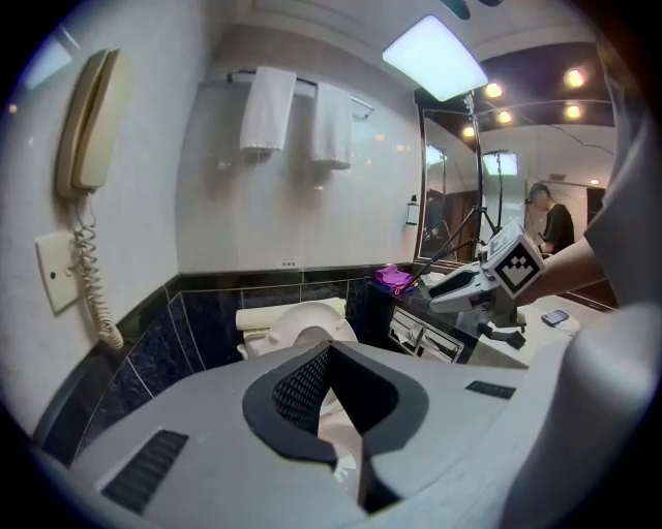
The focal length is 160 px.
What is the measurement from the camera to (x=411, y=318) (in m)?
0.558

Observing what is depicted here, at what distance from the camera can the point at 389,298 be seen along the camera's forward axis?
26.11 inches

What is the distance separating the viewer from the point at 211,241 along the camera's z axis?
1.496 feet

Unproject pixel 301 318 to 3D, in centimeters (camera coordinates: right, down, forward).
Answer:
(-7.7, 16.9, 45.2)

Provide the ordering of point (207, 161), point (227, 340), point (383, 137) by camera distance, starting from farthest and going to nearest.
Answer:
point (383, 137) → point (227, 340) → point (207, 161)

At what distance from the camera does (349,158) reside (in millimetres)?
477

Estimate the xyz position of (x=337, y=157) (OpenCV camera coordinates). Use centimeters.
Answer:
(3.6, -35.3, 46.4)

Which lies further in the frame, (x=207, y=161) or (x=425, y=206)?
(x=425, y=206)

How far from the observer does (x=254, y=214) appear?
498 mm

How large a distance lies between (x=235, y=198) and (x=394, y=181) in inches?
28.82

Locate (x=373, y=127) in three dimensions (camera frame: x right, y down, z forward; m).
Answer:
(0.228, -0.658, 0.602)

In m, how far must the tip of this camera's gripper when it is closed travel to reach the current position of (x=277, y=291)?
0.529

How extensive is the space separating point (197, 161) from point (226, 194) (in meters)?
0.159

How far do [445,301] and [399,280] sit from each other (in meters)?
0.511

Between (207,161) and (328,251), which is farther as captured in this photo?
(328,251)

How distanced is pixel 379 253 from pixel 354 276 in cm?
17.9

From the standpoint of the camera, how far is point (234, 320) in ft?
1.787

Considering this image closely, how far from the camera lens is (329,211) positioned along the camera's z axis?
24.00 inches

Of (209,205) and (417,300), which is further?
(417,300)

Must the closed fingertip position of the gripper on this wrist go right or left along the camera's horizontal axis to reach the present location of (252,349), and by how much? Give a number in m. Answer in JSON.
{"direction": "left", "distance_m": 0.249}

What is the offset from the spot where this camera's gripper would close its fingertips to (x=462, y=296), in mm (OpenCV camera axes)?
(205, -1, 88)

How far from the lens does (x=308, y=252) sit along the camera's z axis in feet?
2.014

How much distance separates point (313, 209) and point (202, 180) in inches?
16.07

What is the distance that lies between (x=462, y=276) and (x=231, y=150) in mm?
725

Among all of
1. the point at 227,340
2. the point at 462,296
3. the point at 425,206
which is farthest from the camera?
the point at 425,206

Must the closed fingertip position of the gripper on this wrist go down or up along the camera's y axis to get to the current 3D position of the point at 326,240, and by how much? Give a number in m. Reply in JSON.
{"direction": "up", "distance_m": 0.146}

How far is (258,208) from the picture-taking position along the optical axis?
1.630 ft
